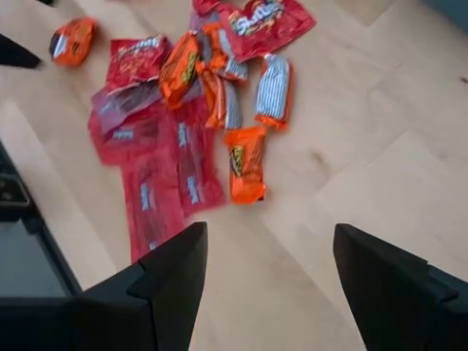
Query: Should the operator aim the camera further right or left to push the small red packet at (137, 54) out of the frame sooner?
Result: right
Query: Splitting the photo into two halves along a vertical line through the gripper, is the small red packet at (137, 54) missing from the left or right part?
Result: right
